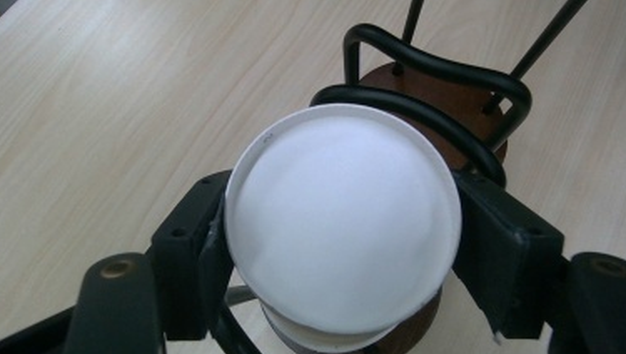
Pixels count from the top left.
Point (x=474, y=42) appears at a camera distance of 11 in.
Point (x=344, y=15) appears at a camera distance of 11 in.
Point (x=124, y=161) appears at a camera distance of 10 in.
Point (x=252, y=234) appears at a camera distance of 3 in.
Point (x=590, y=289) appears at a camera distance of 2 in.
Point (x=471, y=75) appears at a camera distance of 4 in.
